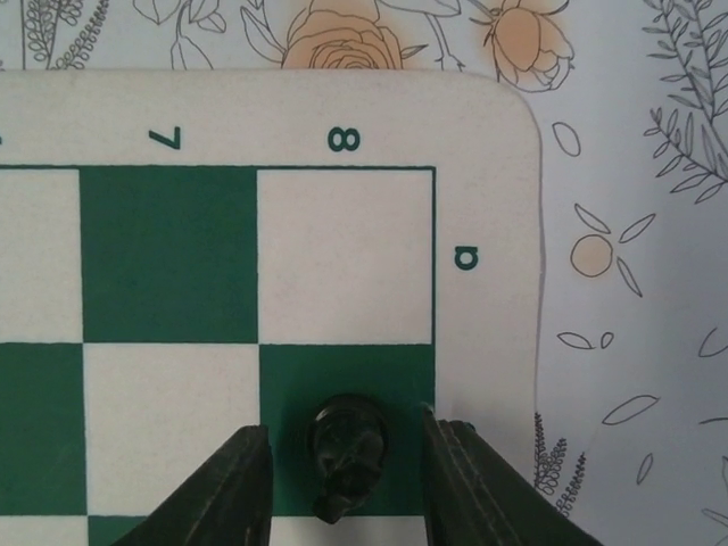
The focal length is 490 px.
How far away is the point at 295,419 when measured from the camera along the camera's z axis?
0.337ft

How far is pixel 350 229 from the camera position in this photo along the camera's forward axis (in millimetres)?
102

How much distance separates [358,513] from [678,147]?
0.342ft

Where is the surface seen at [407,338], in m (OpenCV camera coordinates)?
(0.009, 0.014, 0.103)

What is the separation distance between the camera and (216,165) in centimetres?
10.1

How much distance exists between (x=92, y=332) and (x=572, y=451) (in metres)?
0.11

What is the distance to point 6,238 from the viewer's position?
3.88 inches

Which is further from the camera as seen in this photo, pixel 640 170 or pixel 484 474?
pixel 640 170

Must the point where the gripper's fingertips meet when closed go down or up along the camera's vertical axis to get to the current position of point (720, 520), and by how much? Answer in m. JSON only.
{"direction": "down", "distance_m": 0.020}

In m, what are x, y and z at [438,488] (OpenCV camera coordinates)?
(0.013, 0.038, 0.086)

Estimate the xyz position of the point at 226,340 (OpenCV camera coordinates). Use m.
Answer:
(-0.029, 0.014, 0.102)

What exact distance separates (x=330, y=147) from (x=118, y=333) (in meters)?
0.06

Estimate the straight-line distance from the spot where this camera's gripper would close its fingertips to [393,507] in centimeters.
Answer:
2.0

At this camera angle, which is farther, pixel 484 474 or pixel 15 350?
pixel 15 350

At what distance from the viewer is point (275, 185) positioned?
0.10 metres

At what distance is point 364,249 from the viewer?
0.10 m

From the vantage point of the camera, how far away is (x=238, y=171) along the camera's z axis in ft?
0.33

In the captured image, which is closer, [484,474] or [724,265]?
[484,474]

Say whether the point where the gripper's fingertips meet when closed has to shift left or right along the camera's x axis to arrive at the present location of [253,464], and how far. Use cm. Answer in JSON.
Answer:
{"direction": "left", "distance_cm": 1.8}

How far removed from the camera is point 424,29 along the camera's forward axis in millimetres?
103

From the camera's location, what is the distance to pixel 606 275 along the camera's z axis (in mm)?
106

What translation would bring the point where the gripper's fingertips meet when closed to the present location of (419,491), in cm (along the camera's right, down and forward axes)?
(1.3, 1.2, 0.9)

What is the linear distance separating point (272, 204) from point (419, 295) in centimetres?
3.6

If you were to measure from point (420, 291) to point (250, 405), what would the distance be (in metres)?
0.04

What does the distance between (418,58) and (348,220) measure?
0.122ft
